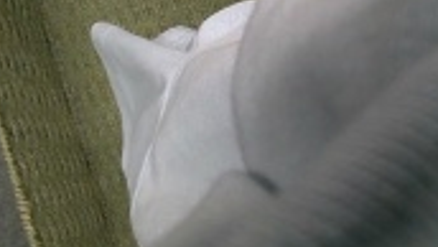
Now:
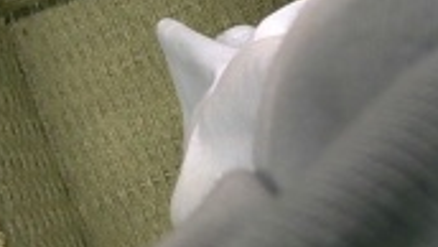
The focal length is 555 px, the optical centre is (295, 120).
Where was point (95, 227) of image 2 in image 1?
[115, 202]
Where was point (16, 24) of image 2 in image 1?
out of view
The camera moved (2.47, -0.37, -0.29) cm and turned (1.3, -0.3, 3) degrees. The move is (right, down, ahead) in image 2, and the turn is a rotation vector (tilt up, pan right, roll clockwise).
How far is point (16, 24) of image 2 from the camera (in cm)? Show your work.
Match in image 1: out of view, so can't triangulate
Depth: about 47.6 cm
